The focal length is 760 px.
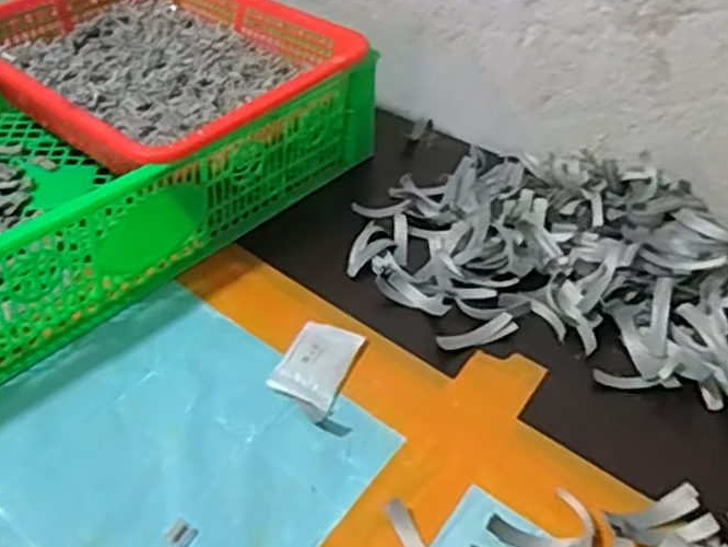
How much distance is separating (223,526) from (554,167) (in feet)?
1.194

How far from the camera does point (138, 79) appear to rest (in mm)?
639

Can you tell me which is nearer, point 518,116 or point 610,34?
point 610,34

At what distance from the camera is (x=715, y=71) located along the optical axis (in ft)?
1.813

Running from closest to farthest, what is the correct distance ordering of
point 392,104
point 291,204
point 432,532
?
point 432,532, point 291,204, point 392,104

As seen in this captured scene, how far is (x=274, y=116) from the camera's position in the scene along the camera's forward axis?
542 mm

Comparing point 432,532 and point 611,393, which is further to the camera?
point 611,393

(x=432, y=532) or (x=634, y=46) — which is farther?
(x=634, y=46)

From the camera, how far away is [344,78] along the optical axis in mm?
593

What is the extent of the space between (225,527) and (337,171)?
33.6 centimetres

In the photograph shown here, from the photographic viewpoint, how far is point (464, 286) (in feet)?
1.806

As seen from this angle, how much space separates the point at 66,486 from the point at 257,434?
0.343 ft

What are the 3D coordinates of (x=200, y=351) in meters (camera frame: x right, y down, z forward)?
(-0.103, 0.048, 0.484)

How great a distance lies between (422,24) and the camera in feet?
2.203

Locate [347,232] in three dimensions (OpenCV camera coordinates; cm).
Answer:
(-1.3, -3.1, 57.2)

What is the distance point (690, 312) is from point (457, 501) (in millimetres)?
206

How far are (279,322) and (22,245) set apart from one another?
0.168 meters

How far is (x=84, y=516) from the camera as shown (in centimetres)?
39.5

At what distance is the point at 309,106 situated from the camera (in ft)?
1.902

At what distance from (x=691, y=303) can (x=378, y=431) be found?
0.739 feet

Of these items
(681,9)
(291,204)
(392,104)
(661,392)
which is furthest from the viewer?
(392,104)

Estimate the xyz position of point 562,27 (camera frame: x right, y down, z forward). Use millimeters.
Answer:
(156, -194, 599)

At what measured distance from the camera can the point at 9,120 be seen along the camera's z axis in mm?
645
